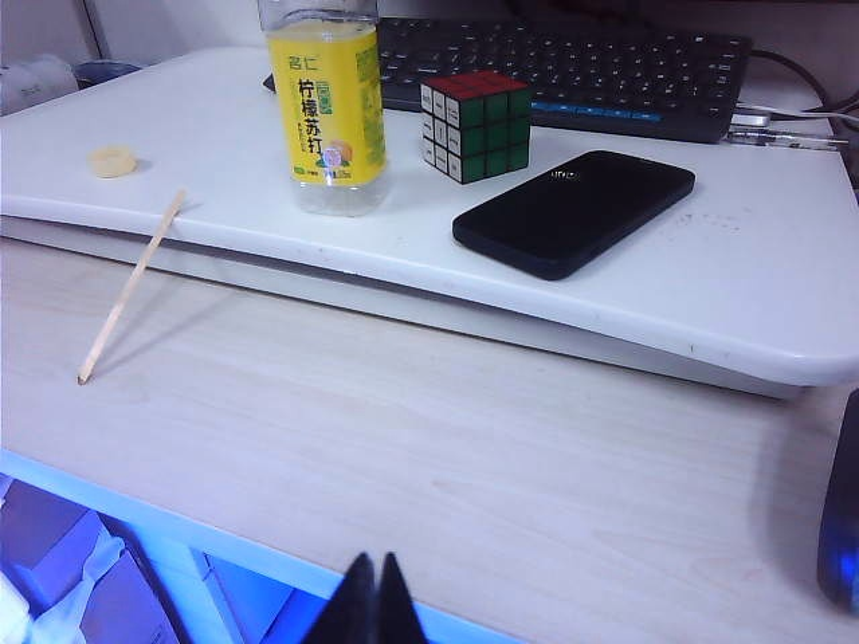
For someone opposite the camera, to bring the dark mouse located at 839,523 closer to the yellow-labelled plastic bottle located at 324,50, should I say move it to your right or left?
A) left B) right
-> B
Should the operator aim the camera further left or right to frame the dark mouse in the middle?
A) left B) right
-> B
If the rule is 'grab the dark mouse unless it is farther from the camera than the yellow-labelled plastic bottle located at 324,50', should the dark mouse be grabbed?
A) yes B) no
-> A
